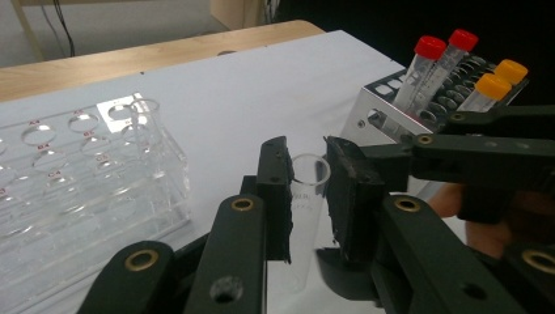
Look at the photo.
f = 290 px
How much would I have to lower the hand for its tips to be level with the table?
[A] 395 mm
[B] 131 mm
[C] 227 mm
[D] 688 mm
[B]
